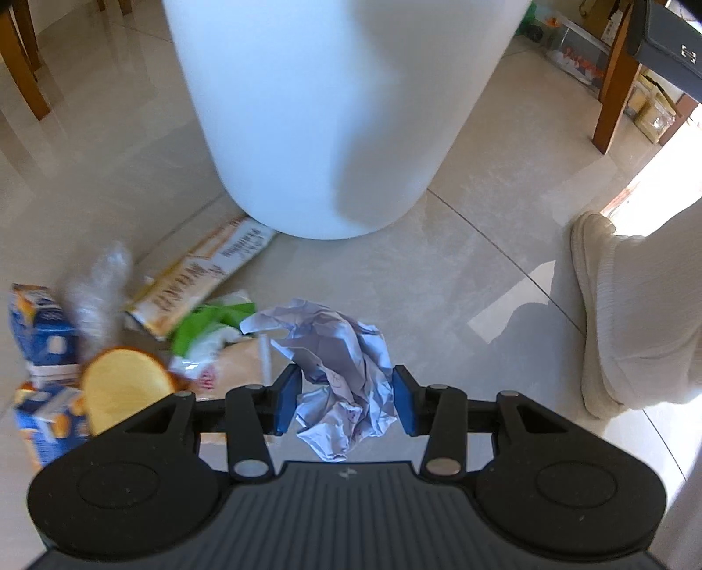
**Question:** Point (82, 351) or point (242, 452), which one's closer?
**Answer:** Point (242, 452).

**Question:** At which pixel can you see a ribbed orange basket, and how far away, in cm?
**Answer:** I can't answer that: there isn't a ribbed orange basket in the photo.

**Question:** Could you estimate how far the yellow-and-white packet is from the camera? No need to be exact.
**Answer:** ~22 centimeters.

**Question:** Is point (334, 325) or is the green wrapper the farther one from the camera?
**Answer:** The green wrapper.

